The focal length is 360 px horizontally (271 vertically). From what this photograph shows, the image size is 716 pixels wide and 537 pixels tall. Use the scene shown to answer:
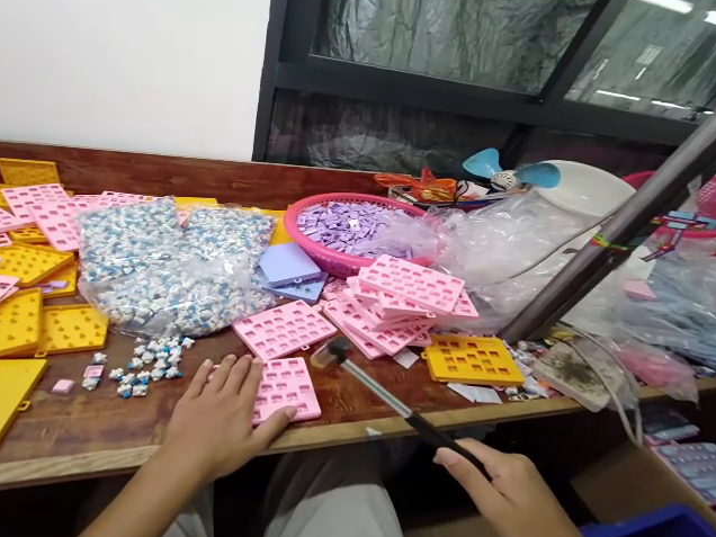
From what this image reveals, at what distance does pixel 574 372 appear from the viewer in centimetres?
63.5

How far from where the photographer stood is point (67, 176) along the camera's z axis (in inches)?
27.37

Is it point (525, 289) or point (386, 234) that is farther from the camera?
point (386, 234)

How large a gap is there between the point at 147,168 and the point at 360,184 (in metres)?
0.519

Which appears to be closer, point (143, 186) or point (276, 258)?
point (276, 258)

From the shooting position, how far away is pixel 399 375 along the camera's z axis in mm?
569

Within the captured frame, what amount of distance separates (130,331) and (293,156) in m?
0.799

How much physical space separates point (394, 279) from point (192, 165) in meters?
0.592

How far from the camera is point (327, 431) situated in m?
0.452

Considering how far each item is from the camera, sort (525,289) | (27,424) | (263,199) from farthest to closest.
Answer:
(263,199)
(525,289)
(27,424)

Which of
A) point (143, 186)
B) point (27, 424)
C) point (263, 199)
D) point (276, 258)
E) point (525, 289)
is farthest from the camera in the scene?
point (263, 199)

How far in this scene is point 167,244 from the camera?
1.974 feet

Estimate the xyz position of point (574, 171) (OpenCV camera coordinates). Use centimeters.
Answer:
(61.9, -38.1, 109.3)

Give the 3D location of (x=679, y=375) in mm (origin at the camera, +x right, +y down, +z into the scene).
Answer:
(524, 226, 698)

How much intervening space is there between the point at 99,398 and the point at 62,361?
92 mm

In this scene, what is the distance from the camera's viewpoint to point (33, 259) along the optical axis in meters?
0.536

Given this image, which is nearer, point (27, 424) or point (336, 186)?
point (27, 424)

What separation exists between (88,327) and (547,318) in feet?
2.333

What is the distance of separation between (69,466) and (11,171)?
74.6 cm

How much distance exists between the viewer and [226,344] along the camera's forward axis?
53.0 cm

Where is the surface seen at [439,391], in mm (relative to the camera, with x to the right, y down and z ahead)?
(111, 230, 560)

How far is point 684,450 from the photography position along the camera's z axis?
815 millimetres

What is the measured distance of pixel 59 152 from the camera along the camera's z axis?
2.094ft
